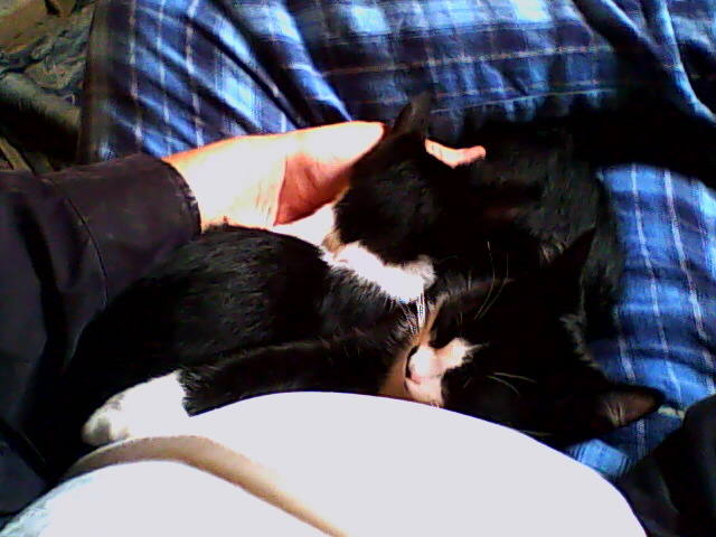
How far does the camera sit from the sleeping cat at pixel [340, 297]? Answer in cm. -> It's roughly 54.5 centimeters from the lens.
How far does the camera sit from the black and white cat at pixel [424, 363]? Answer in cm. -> It's roughly 52.7 centimeters from the lens.
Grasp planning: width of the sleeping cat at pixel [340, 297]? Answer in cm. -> Just about 13.8 centimeters.
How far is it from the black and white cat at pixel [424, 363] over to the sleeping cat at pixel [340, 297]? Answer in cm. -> About 6.2 centimeters, straight-line.
